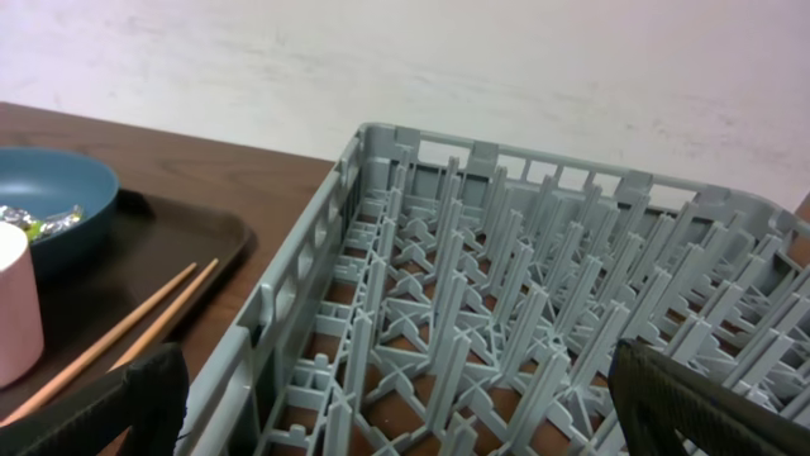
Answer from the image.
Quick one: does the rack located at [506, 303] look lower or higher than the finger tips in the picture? higher
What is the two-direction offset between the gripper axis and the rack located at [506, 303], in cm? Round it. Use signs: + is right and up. 9, -13
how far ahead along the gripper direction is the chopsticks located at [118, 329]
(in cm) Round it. 16
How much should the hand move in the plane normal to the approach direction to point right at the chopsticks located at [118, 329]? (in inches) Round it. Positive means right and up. -8, -4
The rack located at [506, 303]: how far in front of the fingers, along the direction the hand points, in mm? 210
